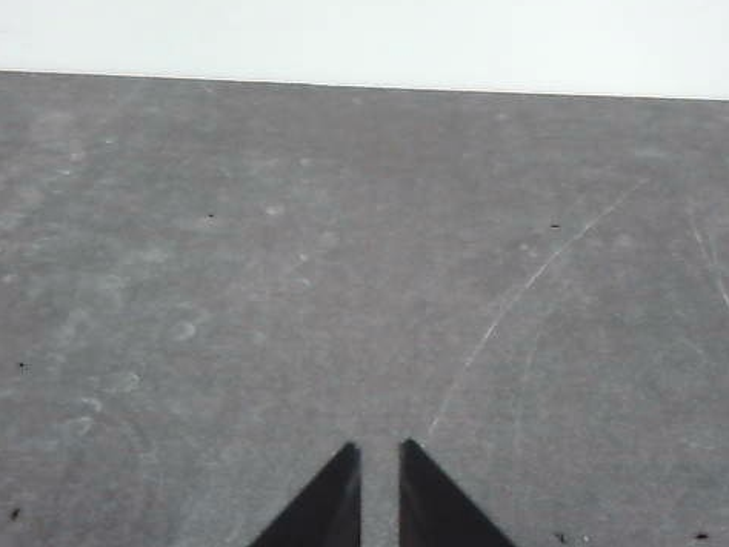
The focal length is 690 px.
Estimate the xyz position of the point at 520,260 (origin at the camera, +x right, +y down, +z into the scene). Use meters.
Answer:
(0.095, -0.008, 0.421)

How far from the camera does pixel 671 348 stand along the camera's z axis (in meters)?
0.35

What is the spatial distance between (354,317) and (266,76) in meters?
0.40

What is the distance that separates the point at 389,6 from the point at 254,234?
32.9 cm

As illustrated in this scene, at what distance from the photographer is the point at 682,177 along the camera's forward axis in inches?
21.35

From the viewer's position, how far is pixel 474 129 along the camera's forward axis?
613 mm

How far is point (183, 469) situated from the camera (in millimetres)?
268

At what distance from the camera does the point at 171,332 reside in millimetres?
343

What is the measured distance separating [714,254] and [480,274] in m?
0.16

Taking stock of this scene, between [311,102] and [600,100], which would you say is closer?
[311,102]

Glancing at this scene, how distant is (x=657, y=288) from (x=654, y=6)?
376mm

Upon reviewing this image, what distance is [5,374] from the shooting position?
31.1cm

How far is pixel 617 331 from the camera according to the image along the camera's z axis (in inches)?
14.28

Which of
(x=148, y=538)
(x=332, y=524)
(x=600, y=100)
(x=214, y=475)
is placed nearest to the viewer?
(x=332, y=524)

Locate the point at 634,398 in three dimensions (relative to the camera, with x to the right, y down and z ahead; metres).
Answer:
(0.124, 0.058, 0.317)

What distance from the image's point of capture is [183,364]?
32.3 centimetres

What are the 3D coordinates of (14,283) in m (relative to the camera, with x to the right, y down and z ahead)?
(-0.185, 0.006, 0.373)

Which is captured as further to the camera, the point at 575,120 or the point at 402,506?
the point at 575,120

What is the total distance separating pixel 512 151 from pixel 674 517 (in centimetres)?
37.0

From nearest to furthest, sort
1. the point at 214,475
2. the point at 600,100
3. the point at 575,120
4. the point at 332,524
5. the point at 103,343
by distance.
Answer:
1. the point at 332,524
2. the point at 214,475
3. the point at 103,343
4. the point at 575,120
5. the point at 600,100

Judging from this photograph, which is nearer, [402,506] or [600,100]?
[402,506]

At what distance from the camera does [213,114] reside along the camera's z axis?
61.1cm

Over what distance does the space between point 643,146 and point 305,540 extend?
58.3 centimetres
